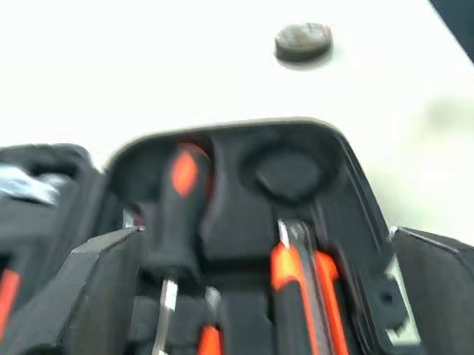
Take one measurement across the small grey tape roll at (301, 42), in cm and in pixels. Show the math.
Actual size ≈ 5.0 cm
Opposite edges: (275, 42), (332, 42)
Size in pixels = 332 - 275 = 57 px
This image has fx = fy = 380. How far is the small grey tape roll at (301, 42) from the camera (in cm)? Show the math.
Depth = focal length · actual size / size in pixels = 380 · 5.0 / 57 = 33.3 cm
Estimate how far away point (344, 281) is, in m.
0.160
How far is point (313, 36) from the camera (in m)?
0.333
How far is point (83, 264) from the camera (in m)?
0.072
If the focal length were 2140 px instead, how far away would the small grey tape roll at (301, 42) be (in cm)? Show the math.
Depth = focal length · actual size / size in pixels = 2140 · 5.0 / 57 = 187.7 cm
